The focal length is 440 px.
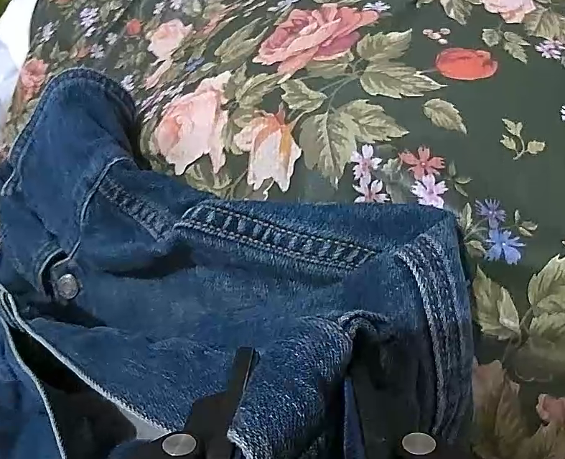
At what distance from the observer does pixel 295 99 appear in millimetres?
187

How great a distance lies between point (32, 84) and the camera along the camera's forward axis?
1.381ft

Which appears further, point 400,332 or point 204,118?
point 204,118

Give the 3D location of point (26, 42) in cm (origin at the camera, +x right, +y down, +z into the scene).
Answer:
(-35.6, -26.1, 49.7)

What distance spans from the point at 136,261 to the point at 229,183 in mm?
55

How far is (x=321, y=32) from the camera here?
0.204 meters

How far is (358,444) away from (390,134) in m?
0.121

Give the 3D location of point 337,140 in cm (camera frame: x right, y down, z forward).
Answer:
(2.2, -3.5, 17.2)

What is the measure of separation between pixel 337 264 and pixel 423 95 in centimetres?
8.1

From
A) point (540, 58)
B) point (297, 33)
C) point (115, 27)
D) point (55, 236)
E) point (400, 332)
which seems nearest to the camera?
point (400, 332)

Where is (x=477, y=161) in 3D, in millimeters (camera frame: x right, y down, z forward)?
(74, -26, 156)

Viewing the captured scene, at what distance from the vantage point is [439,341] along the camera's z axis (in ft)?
0.389

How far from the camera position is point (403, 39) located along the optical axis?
18.8cm

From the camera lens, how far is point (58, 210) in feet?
0.774

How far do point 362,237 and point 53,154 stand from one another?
176mm

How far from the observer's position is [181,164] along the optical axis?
21.8 centimetres

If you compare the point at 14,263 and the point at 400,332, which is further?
the point at 14,263

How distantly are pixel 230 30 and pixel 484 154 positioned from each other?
19.0 cm

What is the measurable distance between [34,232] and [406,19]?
26.7cm

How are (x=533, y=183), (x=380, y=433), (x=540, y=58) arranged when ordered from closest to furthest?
(x=380, y=433) < (x=533, y=183) < (x=540, y=58)

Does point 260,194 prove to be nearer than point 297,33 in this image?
Yes

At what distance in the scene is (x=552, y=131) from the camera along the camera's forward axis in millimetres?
155

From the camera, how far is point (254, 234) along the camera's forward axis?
0.159 metres
